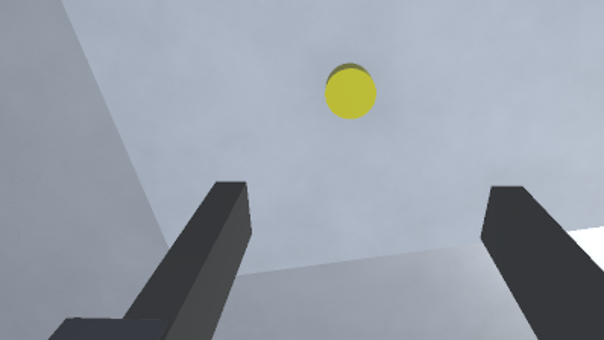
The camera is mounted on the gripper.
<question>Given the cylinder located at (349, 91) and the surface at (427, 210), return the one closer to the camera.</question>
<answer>the cylinder located at (349, 91)</answer>
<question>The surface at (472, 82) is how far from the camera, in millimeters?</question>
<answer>about 221mm</answer>
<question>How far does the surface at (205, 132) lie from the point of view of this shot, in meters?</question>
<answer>about 0.256m</answer>
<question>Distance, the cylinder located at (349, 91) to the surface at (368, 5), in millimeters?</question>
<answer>about 55mm</answer>
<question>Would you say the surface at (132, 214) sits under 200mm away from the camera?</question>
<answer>no</answer>
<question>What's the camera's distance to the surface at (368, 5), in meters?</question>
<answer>about 0.208m</answer>
